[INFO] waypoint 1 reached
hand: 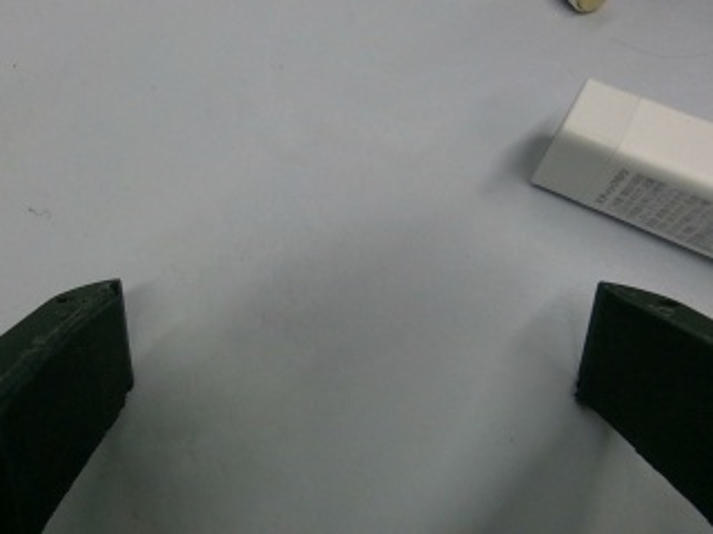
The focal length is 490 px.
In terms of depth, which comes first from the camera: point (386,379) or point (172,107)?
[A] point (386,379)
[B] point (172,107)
A
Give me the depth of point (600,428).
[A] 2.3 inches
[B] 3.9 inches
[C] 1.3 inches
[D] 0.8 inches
B
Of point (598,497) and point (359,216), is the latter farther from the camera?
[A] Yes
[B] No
A
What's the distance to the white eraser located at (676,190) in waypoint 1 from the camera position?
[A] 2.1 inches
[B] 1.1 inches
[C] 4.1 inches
C
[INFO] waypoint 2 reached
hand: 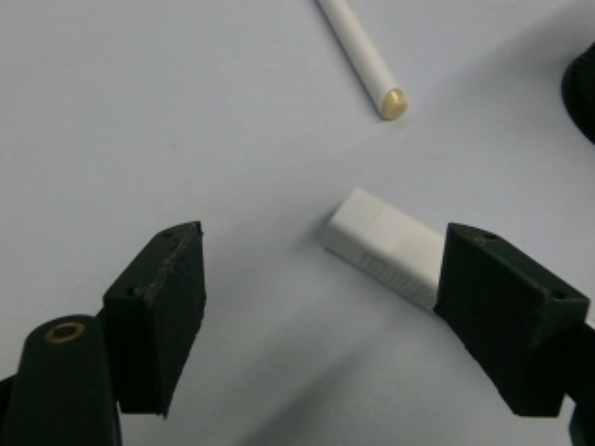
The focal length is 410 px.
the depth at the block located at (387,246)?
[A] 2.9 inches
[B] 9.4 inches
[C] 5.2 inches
C
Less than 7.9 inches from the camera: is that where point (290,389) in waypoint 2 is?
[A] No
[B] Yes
B
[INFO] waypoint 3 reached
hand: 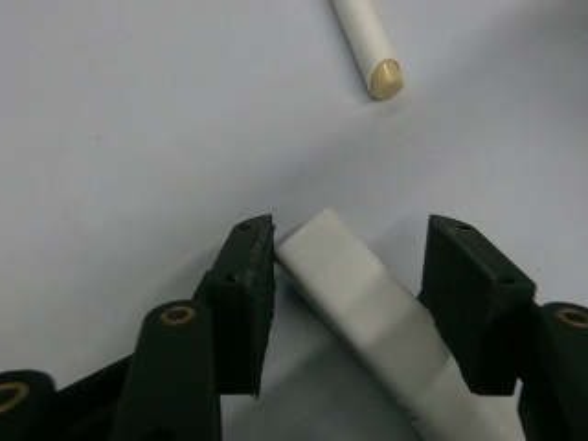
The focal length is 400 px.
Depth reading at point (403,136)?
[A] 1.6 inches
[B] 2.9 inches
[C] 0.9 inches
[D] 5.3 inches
D
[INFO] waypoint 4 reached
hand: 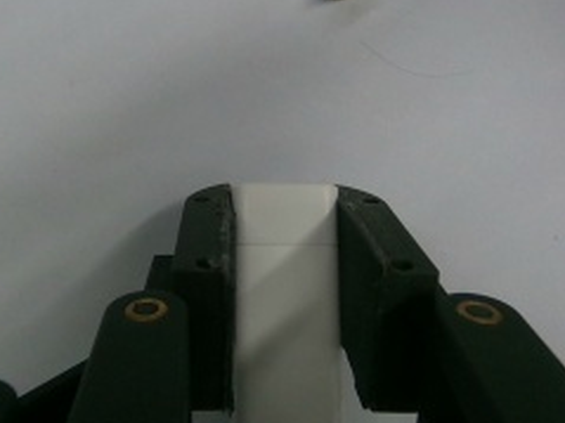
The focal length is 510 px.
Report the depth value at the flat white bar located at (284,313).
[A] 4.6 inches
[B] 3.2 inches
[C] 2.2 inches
B
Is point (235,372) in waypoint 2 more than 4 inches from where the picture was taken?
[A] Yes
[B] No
A
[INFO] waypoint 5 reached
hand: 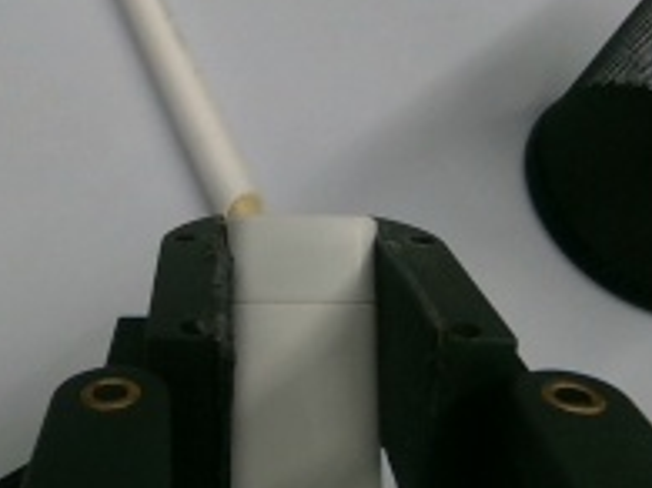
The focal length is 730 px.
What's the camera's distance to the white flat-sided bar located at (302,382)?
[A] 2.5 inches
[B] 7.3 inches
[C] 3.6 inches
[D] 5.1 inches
C
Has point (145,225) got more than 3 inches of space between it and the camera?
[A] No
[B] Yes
B
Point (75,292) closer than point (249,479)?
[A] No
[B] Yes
A
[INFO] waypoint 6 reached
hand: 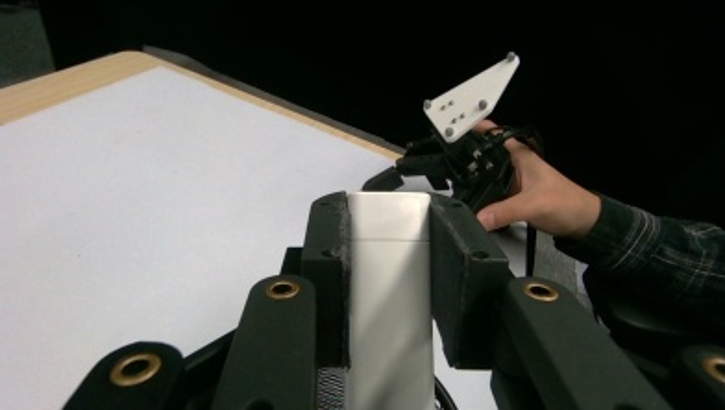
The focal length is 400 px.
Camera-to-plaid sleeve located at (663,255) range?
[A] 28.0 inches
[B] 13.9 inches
B
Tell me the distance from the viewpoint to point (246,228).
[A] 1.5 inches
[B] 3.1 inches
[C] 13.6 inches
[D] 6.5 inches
C
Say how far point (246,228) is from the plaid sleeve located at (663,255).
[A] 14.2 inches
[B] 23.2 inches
A
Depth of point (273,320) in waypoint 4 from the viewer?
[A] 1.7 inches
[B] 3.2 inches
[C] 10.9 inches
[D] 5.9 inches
B
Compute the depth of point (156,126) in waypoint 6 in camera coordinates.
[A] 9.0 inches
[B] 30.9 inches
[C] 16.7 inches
C
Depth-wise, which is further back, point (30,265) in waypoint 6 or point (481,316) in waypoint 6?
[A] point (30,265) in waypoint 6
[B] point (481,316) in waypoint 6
A
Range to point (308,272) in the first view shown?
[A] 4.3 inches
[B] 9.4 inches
A
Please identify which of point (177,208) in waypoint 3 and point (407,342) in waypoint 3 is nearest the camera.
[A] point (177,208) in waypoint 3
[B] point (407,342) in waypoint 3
B
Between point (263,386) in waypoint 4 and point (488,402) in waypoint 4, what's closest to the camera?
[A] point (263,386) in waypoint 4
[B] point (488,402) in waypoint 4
B
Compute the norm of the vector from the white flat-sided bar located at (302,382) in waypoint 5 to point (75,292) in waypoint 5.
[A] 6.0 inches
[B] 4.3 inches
B
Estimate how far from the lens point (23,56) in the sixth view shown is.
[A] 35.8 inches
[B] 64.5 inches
B
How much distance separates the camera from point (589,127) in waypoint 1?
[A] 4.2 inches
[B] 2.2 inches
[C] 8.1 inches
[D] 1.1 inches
A
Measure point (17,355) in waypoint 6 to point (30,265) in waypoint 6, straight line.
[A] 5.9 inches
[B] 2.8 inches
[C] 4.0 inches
B
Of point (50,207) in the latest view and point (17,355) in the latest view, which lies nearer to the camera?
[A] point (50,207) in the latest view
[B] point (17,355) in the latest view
B
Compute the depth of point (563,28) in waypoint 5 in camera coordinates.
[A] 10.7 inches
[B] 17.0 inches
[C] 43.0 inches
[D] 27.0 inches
A
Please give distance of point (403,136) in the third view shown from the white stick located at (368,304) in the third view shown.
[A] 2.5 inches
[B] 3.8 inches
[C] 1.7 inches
A
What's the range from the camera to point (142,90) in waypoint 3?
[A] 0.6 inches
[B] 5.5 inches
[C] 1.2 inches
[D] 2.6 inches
B
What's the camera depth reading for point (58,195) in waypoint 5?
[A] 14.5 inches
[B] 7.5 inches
B
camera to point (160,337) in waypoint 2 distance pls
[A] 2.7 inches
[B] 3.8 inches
A
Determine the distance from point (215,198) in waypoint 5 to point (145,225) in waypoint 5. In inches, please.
0.8 inches
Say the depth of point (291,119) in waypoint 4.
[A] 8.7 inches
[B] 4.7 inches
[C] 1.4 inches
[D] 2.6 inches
B
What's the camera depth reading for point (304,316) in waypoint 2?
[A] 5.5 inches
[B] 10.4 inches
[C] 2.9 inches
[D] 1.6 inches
A
